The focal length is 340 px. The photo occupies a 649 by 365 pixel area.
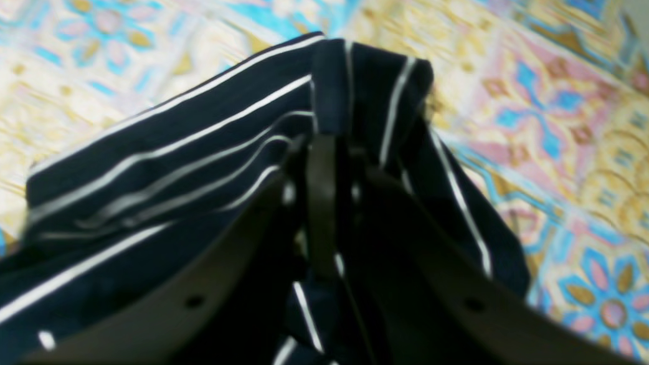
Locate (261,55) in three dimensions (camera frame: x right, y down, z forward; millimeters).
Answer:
(-38, -77, 206)

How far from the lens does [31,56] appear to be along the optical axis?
0.207 metres

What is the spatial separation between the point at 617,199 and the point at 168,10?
0.303m

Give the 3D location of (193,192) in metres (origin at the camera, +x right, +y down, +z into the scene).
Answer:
(-0.068, 0.005, 0.178)

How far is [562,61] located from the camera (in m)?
0.217

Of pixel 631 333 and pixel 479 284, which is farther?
pixel 631 333

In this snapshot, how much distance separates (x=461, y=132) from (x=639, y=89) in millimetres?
127

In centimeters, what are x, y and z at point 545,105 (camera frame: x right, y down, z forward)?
(14.1, -4.9, 21.2)

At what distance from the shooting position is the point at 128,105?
205 millimetres

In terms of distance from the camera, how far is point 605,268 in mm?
199

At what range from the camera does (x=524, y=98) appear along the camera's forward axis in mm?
213

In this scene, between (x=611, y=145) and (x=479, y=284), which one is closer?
(x=479, y=284)

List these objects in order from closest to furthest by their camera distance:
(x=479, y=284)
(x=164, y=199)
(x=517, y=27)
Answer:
(x=479, y=284)
(x=164, y=199)
(x=517, y=27)

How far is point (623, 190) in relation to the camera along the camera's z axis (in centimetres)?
20.6

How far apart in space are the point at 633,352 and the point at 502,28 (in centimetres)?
21.1

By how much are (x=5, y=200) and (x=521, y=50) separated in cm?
32.5

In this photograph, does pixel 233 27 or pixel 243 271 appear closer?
pixel 243 271

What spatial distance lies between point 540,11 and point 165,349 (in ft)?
0.908

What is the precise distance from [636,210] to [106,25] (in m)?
0.346

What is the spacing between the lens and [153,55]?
21.0 cm

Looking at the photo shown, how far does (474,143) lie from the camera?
0.207 m

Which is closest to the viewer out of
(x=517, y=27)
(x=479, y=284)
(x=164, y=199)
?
(x=479, y=284)

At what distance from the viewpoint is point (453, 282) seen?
0.200 ft
